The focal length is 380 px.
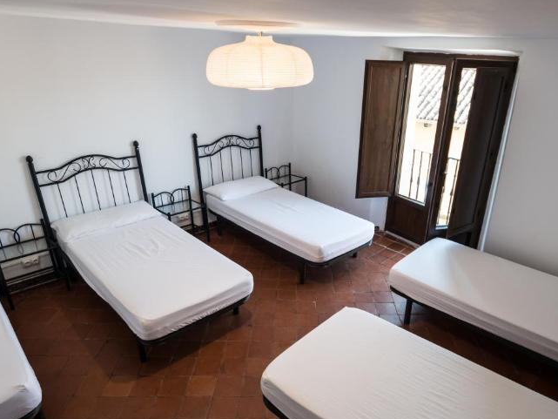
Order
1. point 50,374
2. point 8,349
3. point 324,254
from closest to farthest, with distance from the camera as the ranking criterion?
point 8,349 < point 50,374 < point 324,254

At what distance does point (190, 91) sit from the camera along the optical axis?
15.6 ft

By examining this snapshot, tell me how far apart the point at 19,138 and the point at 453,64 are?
13.1ft

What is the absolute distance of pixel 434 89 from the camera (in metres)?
7.00

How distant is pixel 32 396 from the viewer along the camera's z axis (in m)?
2.40

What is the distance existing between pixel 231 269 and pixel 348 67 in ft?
9.60

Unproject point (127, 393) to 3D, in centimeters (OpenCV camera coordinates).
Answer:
(-110, 137, 289)

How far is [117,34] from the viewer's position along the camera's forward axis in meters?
4.13

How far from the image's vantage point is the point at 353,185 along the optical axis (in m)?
5.12

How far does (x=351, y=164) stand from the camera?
16.6 ft

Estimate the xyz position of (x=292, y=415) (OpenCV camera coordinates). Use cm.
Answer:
(9, 122, 219)

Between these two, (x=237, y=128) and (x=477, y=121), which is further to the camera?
(x=237, y=128)

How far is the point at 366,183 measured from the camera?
4.49 metres

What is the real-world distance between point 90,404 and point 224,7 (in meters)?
2.78

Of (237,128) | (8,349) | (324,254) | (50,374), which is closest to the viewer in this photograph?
(8,349)

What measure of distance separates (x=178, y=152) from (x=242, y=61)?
249 centimetres

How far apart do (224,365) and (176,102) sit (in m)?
3.04

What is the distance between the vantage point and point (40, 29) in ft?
12.3

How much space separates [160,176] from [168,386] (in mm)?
2608

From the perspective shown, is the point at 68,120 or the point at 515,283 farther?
the point at 68,120

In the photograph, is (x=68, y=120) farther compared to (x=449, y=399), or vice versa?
(x=68, y=120)

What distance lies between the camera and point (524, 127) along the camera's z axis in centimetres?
318

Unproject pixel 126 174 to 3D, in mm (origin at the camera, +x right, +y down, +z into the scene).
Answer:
(-1684, -377, 4566)
